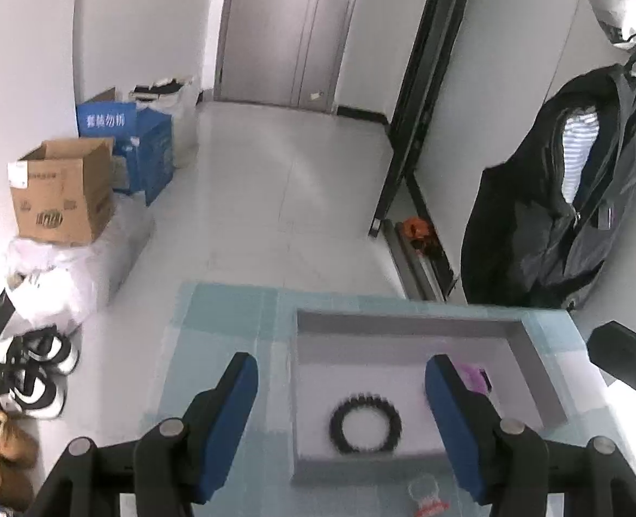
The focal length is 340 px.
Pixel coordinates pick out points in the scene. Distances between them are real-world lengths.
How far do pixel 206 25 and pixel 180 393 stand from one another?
90.89 inches

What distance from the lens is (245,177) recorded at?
1.325 m

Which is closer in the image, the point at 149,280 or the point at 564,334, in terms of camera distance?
the point at 564,334

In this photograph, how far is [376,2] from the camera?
5.487 ft

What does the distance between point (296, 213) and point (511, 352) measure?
3.295 ft

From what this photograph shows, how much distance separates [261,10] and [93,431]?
7.656ft

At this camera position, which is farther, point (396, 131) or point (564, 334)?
point (396, 131)

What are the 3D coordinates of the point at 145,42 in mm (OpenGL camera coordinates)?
(-787, 977, -1131)

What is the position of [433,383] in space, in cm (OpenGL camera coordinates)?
(3.8, -4.1, -10.0)

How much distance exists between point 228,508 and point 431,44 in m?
0.965

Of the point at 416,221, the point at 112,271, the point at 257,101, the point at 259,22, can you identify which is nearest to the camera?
the point at 112,271

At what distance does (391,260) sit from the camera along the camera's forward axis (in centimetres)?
105.1

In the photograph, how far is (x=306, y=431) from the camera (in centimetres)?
19.8

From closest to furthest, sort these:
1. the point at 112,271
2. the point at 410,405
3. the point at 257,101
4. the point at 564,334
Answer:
the point at 410,405
the point at 564,334
the point at 112,271
the point at 257,101

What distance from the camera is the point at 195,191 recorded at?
119.1 centimetres

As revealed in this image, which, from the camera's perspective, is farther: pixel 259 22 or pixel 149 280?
pixel 259 22

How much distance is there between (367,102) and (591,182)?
82.01 inches

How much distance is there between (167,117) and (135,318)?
2.412 ft

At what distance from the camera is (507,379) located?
22.8cm

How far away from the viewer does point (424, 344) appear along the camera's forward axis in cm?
23.6

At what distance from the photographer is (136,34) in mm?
1027

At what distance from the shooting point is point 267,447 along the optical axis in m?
0.188

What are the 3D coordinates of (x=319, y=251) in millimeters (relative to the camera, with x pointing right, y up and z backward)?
(6, 22, -1032)
